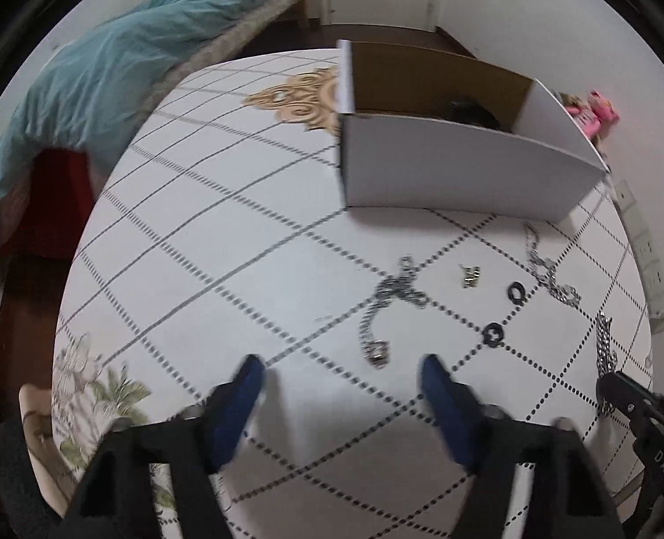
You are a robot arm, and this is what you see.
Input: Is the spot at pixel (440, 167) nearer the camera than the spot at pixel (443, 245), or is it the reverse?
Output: The spot at pixel (440, 167).
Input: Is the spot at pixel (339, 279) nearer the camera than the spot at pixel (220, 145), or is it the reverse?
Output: The spot at pixel (339, 279).
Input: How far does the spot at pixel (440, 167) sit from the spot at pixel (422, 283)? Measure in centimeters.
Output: 6.6 cm.
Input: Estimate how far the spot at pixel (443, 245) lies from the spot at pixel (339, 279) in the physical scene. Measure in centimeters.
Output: 6.8 cm.
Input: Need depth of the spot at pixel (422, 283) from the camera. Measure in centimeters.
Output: 14.7 cm.
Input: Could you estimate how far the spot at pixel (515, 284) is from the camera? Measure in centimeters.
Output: 14.3 cm.
